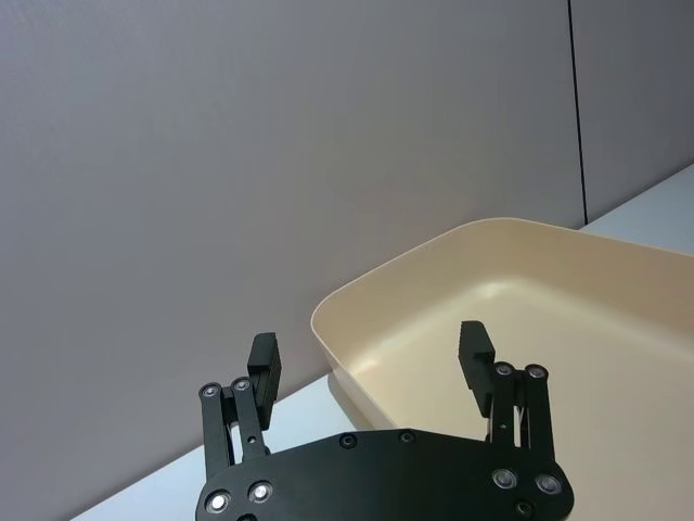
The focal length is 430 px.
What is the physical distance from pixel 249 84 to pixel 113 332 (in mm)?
216

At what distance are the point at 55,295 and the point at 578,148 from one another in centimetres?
56.4

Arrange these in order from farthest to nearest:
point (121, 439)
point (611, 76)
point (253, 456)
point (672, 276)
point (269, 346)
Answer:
point (611, 76)
point (121, 439)
point (672, 276)
point (269, 346)
point (253, 456)

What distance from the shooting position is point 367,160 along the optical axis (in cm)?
38.6

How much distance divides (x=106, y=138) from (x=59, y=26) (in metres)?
0.07

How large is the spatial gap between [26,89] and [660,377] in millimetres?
475

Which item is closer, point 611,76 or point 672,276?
point 672,276

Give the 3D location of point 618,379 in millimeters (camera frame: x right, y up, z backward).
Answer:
(208, -89, -323)

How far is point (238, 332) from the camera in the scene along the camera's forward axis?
14.83 inches

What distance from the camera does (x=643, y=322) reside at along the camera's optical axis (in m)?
0.35

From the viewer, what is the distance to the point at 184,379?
366 mm

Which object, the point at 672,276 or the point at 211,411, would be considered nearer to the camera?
the point at 211,411

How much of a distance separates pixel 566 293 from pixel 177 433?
1.263 feet

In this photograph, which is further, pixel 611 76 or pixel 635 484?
pixel 611 76

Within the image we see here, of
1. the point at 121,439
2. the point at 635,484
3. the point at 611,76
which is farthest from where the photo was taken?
the point at 611,76

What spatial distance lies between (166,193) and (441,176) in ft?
0.86

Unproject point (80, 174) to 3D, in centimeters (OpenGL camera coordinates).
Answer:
(-17.8, 5.9, -28.3)

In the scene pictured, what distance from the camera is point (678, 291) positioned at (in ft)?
1.05

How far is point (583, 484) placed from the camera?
0.26m

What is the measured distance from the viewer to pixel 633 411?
0.30 meters

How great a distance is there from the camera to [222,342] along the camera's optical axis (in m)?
0.37

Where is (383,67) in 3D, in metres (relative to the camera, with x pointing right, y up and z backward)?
(0.032, 0.167, -0.366)

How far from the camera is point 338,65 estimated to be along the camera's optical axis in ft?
1.14
